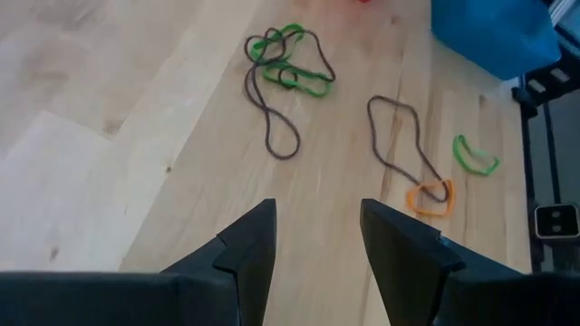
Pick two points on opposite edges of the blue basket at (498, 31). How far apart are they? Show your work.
Actual size ~ 17.9 cm
Opposite edges: (439, 39), (556, 39)
Apparent size = 556 - 439 = 117 px
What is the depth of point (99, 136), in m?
0.210
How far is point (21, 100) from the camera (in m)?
0.197
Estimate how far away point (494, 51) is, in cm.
42.2
